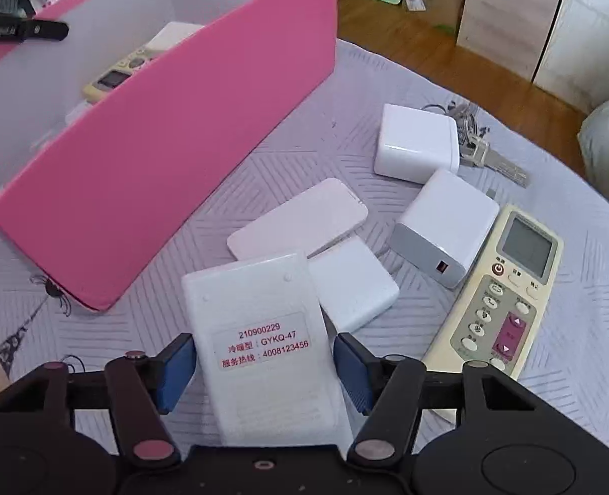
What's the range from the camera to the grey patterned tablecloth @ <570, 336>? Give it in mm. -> 185 mm.
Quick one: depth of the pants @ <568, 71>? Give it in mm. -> Not in this picture.
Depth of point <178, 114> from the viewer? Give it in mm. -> 173 mm.
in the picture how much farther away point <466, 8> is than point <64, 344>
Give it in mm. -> 1285 mm.
